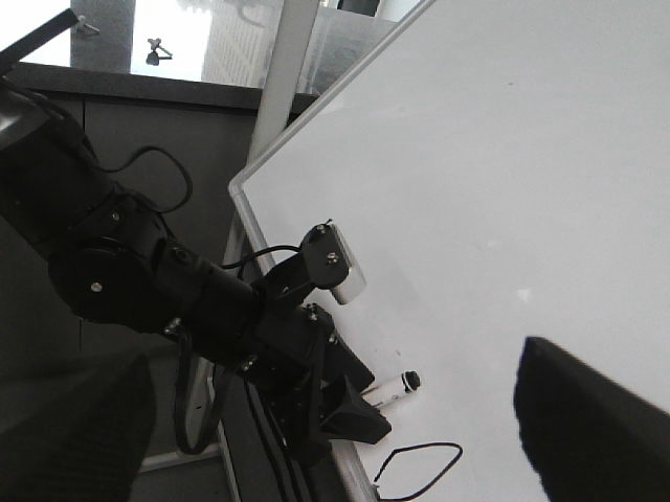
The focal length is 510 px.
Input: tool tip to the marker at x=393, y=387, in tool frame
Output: Right: 4.6 cm; down: 18.5 cm; forward: 24.6 cm.
